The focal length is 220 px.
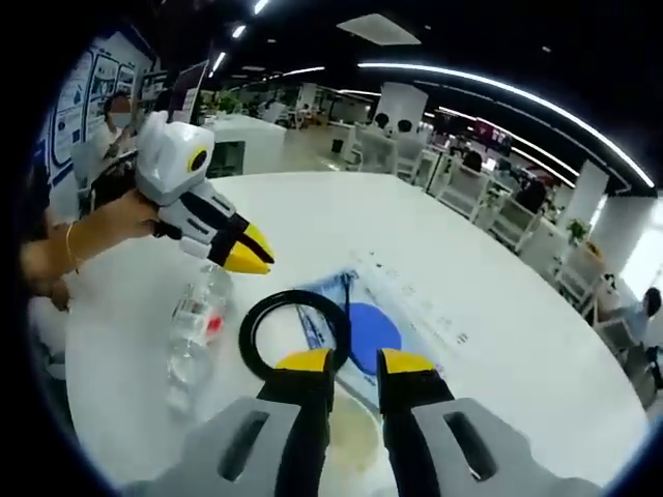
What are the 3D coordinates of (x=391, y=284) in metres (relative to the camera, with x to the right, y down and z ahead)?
(0.065, 0.055, 0.376)

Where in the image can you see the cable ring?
(293, 331)

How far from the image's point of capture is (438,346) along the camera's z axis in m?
0.29

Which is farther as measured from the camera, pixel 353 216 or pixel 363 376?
pixel 353 216

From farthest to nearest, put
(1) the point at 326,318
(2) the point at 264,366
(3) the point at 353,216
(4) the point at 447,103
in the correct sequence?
(4) the point at 447,103, (3) the point at 353,216, (1) the point at 326,318, (2) the point at 264,366

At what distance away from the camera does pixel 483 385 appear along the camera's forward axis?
0.24 metres

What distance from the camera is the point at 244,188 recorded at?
1.768ft

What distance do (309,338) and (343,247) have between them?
214mm

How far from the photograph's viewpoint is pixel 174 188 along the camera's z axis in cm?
14.3

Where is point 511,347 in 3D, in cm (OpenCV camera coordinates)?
(29.4, 17.8, 30.5)

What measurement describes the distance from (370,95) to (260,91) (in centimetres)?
300.1

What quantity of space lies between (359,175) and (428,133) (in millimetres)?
3311

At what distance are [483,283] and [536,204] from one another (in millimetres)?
2212

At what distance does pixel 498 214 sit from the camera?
2207 millimetres

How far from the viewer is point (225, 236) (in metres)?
0.19

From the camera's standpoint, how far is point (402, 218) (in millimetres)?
619

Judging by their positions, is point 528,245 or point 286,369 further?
point 528,245

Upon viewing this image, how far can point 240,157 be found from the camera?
1707mm
